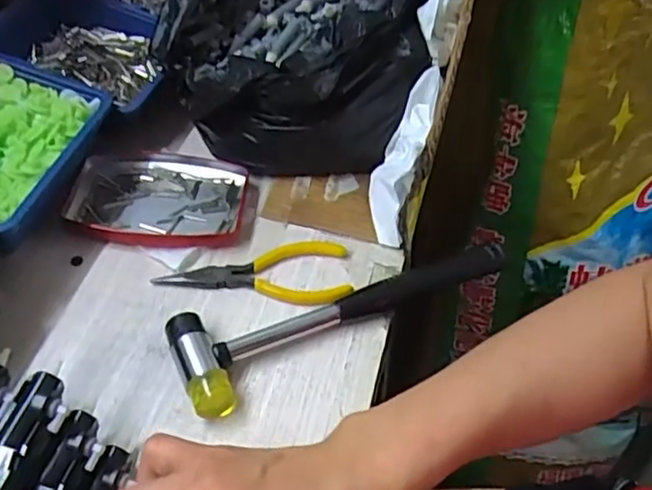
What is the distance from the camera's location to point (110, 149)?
1.588ft

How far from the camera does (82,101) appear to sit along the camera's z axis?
17.35 inches

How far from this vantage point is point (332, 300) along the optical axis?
417mm

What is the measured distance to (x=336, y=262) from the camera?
0.44 metres

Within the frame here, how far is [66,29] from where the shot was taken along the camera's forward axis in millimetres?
538

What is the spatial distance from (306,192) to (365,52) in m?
0.11

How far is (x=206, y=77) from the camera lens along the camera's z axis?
0.43 metres

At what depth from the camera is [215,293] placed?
411 mm

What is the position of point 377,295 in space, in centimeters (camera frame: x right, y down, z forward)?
(3.3, 3.3, 40.5)

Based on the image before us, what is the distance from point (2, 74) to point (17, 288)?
16.0 centimetres

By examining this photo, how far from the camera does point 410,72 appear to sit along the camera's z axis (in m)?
0.47

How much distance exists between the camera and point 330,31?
0.46 metres

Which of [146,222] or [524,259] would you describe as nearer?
[146,222]

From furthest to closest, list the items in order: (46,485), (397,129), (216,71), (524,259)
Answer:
(524,259) → (397,129) → (216,71) → (46,485)

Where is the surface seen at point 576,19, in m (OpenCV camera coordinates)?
(0.202, -0.182, 0.508)

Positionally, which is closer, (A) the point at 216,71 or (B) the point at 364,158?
(A) the point at 216,71

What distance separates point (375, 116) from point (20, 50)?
12.31 inches

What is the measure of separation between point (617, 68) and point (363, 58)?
233mm

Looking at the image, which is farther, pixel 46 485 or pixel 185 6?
pixel 185 6

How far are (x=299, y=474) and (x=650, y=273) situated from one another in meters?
0.21

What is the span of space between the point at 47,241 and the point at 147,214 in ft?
0.23

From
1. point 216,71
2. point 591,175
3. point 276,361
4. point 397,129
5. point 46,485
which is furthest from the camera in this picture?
point 591,175

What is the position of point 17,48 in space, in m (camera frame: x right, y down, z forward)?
(-0.261, -0.166, 0.532)
